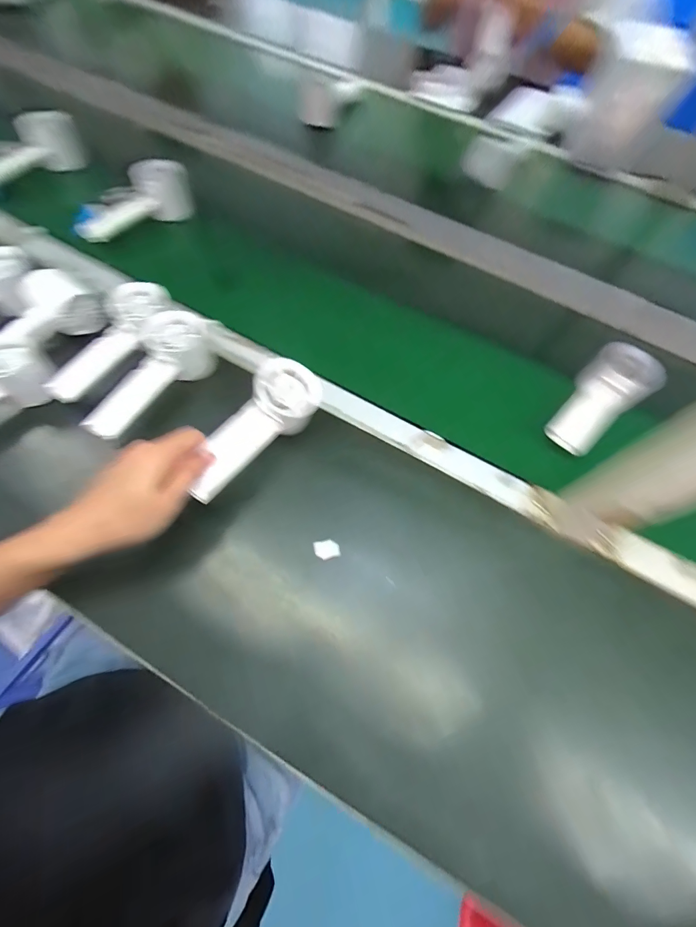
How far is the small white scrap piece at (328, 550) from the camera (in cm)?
37.8
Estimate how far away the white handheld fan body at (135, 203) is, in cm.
54.7
